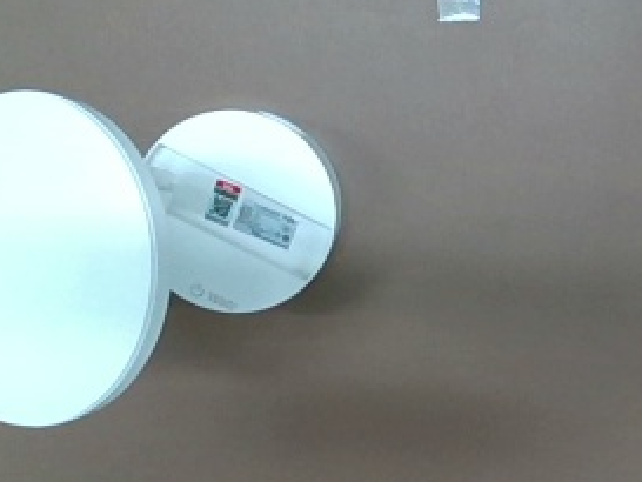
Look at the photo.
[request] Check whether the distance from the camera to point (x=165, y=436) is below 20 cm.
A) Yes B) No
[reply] B)
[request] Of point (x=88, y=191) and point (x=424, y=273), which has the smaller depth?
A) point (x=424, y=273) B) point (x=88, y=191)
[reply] B)
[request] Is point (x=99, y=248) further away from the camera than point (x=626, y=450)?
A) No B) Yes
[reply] A)
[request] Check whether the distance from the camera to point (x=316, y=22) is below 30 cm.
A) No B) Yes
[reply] A)
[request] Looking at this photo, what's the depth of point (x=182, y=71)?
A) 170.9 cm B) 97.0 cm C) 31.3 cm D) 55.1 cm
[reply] D)
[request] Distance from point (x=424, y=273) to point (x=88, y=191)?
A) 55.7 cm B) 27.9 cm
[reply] B)
